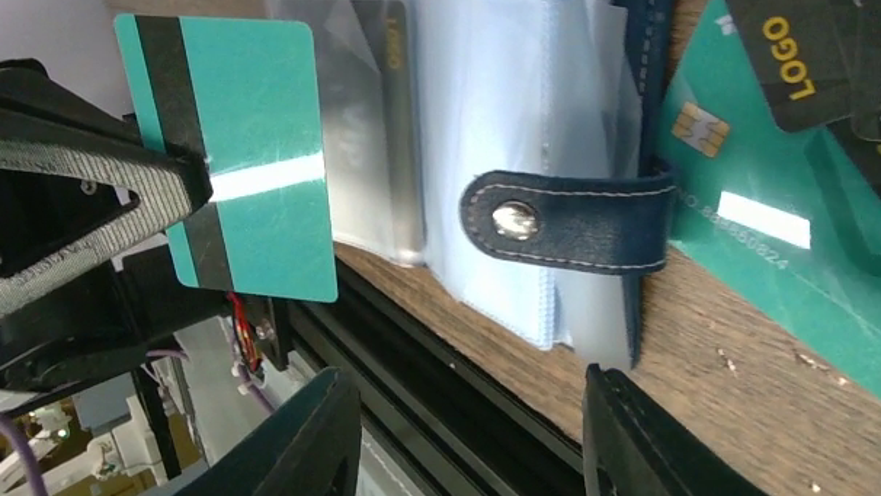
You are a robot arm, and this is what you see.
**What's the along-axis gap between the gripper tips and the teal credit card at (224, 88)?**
75 millimetres.

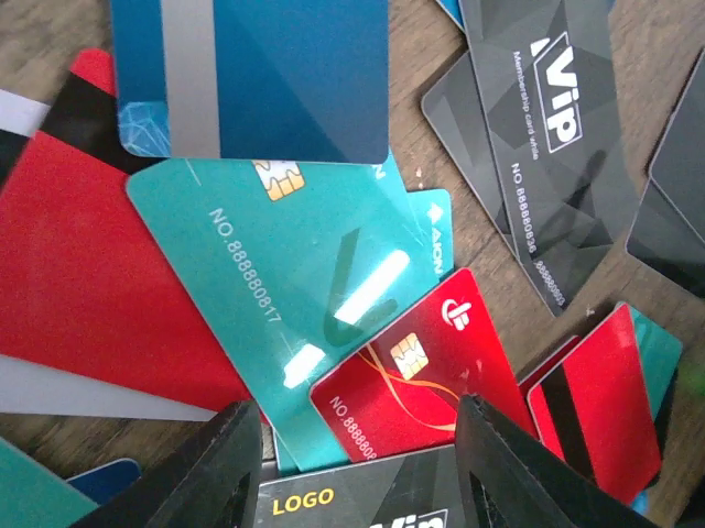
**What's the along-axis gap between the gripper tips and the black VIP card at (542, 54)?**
57 millimetres.

